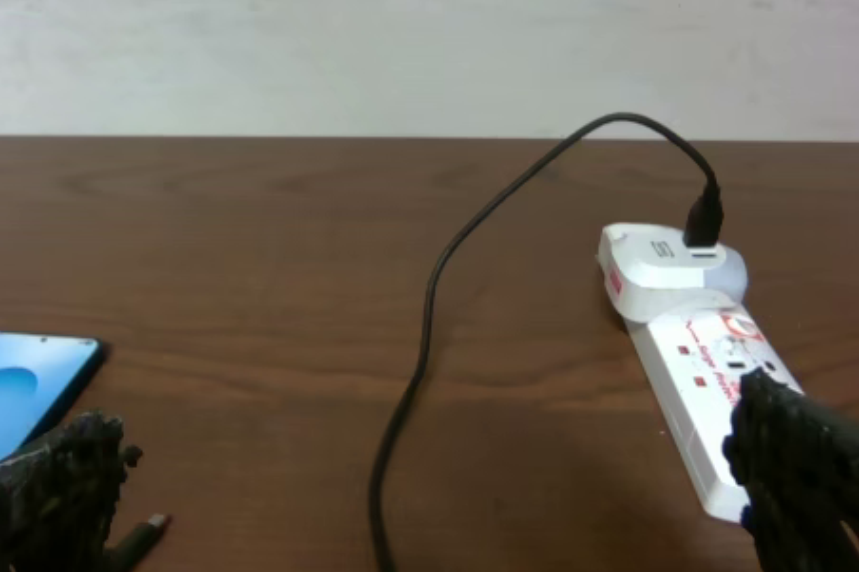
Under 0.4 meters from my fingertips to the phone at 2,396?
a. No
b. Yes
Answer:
b. Yes
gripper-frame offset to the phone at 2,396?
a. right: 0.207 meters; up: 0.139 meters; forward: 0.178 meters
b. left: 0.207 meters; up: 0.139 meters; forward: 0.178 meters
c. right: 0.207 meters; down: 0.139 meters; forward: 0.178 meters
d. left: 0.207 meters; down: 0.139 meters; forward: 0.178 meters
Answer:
d. left: 0.207 meters; down: 0.139 meters; forward: 0.178 meters
